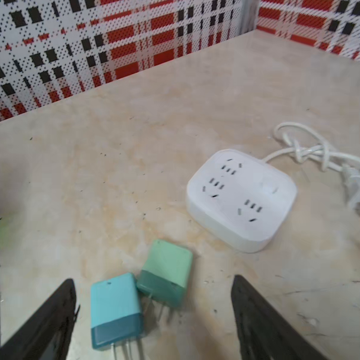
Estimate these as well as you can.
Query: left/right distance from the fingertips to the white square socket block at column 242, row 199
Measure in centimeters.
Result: Right: 9.7 centimeters.
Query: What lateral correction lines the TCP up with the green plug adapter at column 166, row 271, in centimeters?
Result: Right: 1.5 centimeters.
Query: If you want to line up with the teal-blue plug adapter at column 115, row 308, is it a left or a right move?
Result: Left.
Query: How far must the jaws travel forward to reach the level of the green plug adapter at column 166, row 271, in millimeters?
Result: ~62 millimeters.
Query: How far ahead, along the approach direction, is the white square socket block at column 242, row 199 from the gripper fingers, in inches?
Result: ~4.5 inches.
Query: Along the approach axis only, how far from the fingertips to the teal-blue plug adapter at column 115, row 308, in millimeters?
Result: ~39 millimeters.
